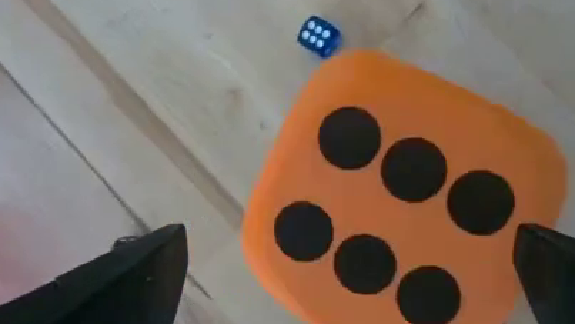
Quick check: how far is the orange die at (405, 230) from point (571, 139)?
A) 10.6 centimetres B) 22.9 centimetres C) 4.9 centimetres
A
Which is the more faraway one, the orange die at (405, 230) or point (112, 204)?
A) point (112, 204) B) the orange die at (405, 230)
A
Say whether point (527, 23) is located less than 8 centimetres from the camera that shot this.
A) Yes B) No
B
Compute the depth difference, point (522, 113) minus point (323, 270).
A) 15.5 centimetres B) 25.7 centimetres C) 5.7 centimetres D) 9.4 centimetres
C
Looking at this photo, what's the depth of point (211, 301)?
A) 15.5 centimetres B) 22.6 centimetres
B
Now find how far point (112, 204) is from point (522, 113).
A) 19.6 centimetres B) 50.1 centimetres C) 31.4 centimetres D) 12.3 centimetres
A
